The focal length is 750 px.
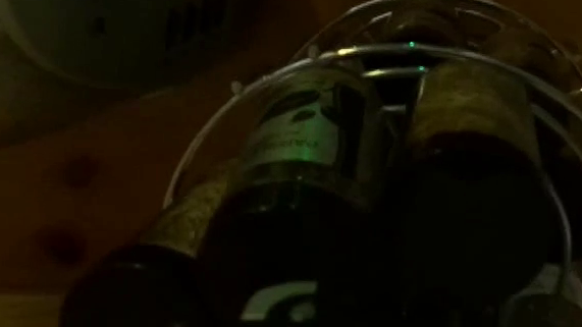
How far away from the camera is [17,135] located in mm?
296

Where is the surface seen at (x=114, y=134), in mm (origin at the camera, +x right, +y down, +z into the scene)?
(-99, -17, 463)

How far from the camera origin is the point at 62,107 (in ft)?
0.95

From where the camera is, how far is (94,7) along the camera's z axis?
27.0 centimetres

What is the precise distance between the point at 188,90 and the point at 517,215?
30.2cm

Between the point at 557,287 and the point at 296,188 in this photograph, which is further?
the point at 557,287

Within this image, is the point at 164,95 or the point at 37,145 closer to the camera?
the point at 164,95

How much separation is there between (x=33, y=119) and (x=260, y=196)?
0.520ft

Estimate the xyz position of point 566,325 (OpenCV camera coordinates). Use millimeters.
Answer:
(100, 60, 261)

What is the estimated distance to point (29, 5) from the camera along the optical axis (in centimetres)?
25.3

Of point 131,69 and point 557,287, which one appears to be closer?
point 557,287

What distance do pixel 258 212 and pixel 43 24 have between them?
0.451 ft

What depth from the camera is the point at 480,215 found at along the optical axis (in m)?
0.16

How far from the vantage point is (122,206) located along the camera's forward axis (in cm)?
48.0

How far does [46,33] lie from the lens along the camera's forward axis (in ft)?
0.85

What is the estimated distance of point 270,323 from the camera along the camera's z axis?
0.12m

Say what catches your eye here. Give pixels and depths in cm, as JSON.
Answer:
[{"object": "jars", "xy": [300, 144], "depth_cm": 17.5}]

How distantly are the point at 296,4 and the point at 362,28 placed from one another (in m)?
0.04
